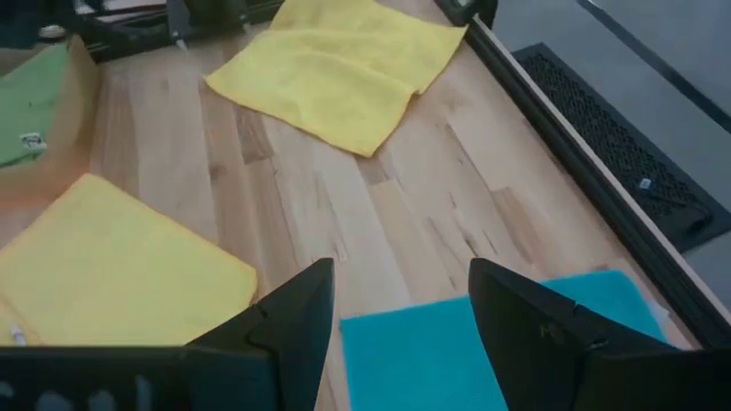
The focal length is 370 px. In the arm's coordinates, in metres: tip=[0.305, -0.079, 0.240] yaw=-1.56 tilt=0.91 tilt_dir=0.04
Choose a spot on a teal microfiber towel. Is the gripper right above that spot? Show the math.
Teal microfiber towel: pixel (417, 364)
Going straight down, the gripper lands at: (390, 381)
Gap right in the picture: about 0.025 m
Gap up in the picture: about 0.014 m
Picture right, in the arm's axes = (cos(yaw), sin(yaw)) = (cos(-1.56), sin(-1.56)) = (0.011, -1.000)
Picture up, in the arm's axes = (-sin(yaw), cos(yaw)) = (1.000, 0.011)
Move = gap right * picture right + gap up * picture up = 0.025 * (0.011, -1.000) + 0.014 * (1.000, 0.011) = (0.014, -0.025) m
Target = tip + move = (0.305, -0.079) + (0.014, -0.025) = (0.319, -0.104) m
Length of the move = sqrt(0.014^2 + (-0.025)^2) = 0.029 m
Lined up (within 0.02 m)? 0.029 >= 0.02, so no
